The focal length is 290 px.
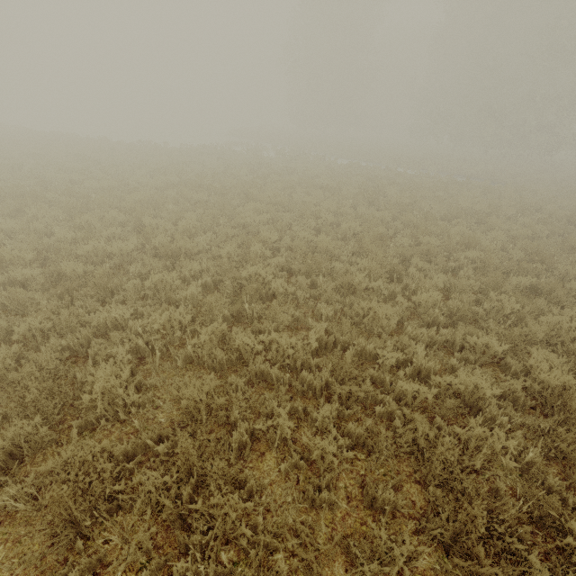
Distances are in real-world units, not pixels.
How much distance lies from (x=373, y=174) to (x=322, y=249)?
13267 millimetres

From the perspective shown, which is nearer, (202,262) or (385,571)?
(385,571)

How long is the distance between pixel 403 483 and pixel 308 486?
1.21 meters

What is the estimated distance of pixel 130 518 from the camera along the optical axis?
2881mm

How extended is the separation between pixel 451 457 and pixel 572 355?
130 inches

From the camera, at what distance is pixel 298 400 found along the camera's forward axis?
3.88 metres

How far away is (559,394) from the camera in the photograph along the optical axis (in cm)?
409

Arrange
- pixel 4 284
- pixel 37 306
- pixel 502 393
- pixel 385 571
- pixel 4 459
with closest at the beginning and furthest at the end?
pixel 385 571 → pixel 4 459 → pixel 502 393 → pixel 37 306 → pixel 4 284

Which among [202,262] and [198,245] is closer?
[202,262]

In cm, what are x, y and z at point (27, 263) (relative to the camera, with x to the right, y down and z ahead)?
(-576, -55, 637)

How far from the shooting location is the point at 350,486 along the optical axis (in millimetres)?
3262

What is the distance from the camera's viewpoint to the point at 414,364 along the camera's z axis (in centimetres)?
452

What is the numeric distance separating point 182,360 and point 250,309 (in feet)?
4.99

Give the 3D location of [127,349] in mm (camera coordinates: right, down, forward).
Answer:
(-2366, 908, 4242)

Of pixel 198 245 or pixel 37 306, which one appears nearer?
pixel 37 306

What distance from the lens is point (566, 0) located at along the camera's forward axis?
74.7ft

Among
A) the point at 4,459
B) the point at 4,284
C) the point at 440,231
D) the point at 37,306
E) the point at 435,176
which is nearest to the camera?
the point at 4,459

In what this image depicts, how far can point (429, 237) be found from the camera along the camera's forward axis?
9.13 m

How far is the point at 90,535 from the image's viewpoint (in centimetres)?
259

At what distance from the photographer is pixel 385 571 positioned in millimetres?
2414

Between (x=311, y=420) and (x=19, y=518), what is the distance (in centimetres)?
312
